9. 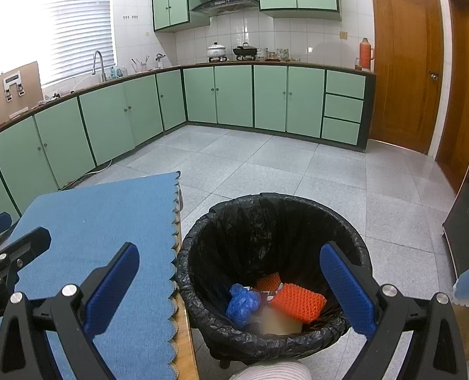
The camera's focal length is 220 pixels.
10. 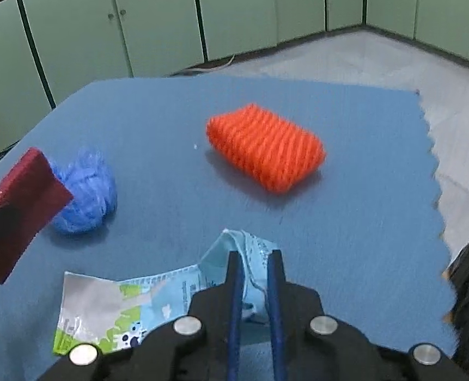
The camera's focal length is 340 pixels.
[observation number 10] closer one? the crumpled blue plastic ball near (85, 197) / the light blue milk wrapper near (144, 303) light blue milk wrapper
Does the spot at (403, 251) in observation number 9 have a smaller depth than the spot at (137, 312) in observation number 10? no
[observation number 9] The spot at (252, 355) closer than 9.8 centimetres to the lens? no
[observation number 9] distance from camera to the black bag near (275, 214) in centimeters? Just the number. 48.3
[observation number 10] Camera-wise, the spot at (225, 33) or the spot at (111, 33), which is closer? spot at (111, 33)
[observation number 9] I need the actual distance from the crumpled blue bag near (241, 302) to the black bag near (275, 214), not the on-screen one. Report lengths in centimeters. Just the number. 20.8
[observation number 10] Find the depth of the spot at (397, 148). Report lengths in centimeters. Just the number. 31.7
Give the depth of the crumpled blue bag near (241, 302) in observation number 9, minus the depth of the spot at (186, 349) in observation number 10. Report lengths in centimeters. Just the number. 36.2
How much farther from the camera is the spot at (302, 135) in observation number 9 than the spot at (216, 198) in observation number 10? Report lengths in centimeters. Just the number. 175.1
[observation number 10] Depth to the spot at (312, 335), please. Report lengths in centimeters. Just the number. 7.3
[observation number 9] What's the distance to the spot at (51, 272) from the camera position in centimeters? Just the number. 31.5
